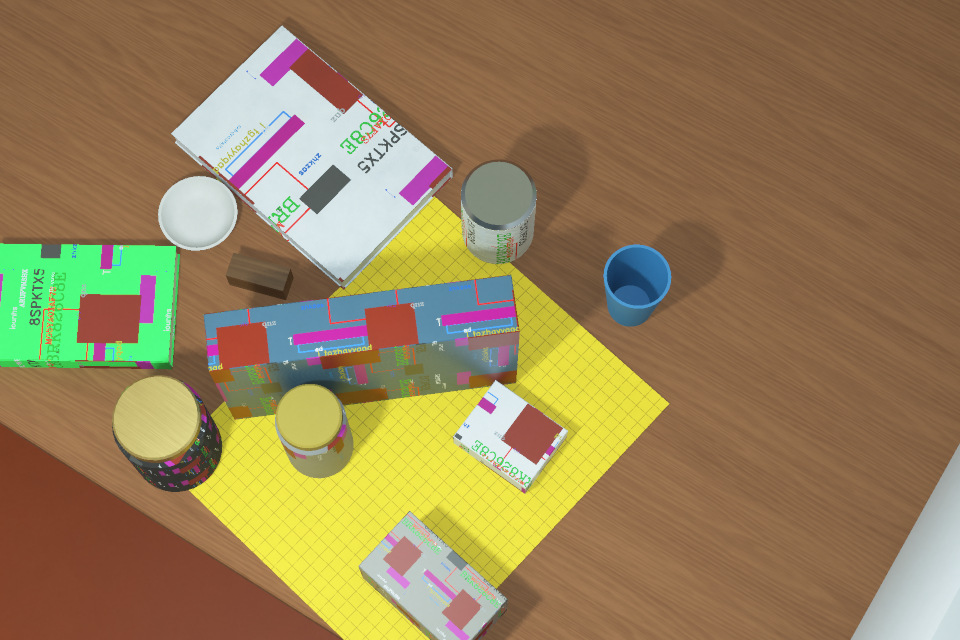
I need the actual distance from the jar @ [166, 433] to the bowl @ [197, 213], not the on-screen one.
1.0 ft

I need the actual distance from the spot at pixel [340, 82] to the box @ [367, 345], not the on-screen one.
1.2 ft

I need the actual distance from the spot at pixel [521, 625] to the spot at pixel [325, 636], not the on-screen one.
2.6 ft

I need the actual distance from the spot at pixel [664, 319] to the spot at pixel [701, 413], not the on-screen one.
0.3 ft

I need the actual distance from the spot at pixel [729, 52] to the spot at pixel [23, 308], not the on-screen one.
2.6 ft

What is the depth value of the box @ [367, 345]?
5.4 ft

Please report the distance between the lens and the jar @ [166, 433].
5.5 ft

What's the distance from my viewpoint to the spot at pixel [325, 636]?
8.2 ft

